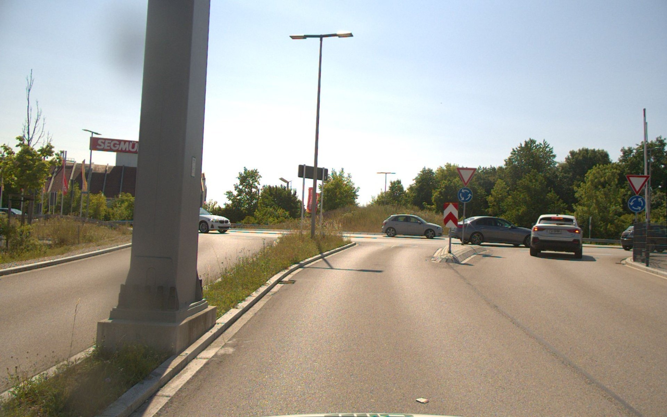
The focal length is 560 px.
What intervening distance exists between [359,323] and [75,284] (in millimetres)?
5764

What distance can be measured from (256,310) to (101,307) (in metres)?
2.25

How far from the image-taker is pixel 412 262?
1618 centimetres

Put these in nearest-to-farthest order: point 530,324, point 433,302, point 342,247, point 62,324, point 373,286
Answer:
point 62,324 < point 530,324 < point 433,302 < point 373,286 < point 342,247

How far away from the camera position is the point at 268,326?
7109 mm

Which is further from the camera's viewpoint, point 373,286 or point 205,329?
point 373,286

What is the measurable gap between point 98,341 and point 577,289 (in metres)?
9.13

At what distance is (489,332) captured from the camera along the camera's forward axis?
7017 millimetres

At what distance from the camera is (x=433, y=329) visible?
23.5 ft

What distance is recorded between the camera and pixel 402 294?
32.7ft

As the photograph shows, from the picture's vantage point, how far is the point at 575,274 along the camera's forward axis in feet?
45.9

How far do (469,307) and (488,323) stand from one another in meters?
1.20

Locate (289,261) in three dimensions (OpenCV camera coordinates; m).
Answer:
(-1.16, 1.27, 13.24)

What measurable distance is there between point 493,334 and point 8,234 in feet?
49.3

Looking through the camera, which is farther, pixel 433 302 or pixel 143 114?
pixel 433 302

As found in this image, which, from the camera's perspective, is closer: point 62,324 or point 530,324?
point 62,324

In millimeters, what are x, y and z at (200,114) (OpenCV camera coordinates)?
(-1591, -996, 6458)

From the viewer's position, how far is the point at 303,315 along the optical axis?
7.85m

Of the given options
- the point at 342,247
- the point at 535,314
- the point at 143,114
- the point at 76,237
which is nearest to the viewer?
the point at 143,114

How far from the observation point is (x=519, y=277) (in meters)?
13.1

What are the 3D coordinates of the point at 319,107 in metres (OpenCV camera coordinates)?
(-0.80, -3.74, 22.47)

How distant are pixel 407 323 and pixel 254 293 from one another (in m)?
2.86

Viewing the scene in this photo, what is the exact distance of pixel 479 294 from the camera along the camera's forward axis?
33.7ft
